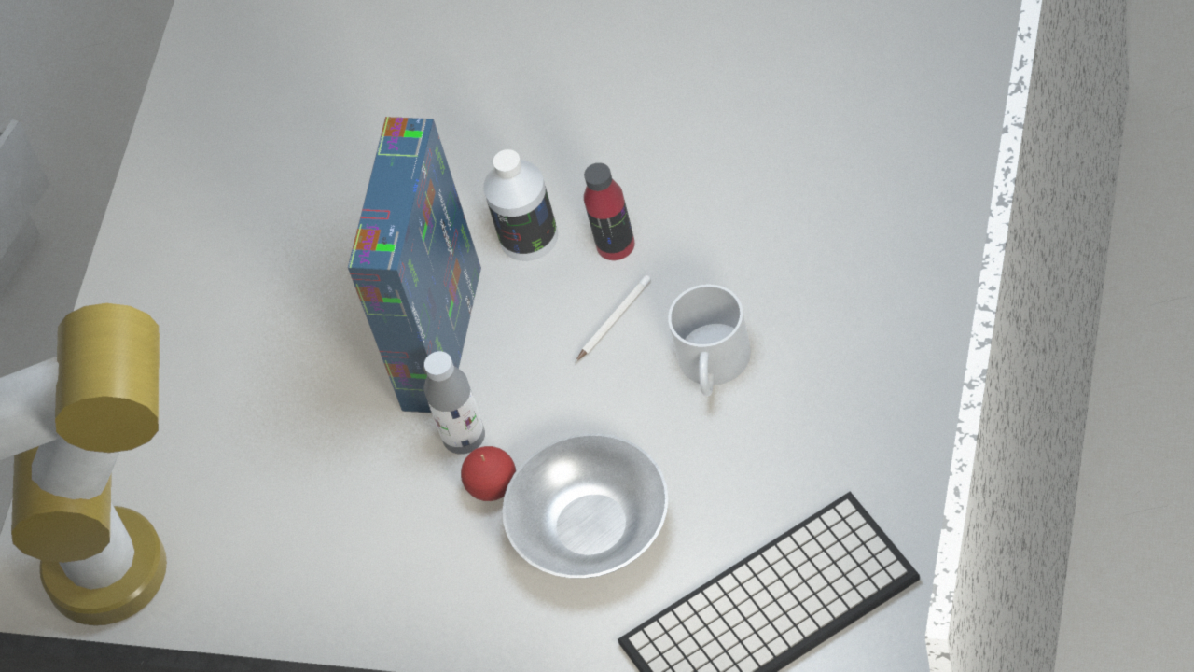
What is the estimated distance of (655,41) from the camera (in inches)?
155.59

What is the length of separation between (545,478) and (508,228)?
0.32m

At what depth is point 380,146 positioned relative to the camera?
3559mm

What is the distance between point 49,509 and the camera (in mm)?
3436

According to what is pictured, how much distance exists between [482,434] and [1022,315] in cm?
63.2

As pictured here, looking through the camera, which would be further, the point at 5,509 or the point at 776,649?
the point at 5,509

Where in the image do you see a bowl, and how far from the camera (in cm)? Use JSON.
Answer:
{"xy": [585, 505], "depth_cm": 360.1}

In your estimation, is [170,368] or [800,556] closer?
[800,556]

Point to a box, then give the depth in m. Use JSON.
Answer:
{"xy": [413, 257], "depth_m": 3.524}

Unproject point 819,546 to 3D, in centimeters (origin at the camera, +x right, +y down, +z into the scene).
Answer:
(23.8, 22.5, 351.2)

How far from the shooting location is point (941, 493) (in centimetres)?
354.4

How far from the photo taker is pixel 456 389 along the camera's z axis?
3.58 metres

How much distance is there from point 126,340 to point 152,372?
4.2 cm

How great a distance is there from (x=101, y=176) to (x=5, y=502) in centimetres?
55.1

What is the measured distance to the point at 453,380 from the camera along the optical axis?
140.59 inches

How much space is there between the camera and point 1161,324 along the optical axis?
14.317 ft

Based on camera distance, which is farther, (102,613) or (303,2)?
(303,2)

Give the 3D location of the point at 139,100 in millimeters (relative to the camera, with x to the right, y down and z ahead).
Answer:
(-676, -348, 4853)

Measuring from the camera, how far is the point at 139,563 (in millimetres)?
3611
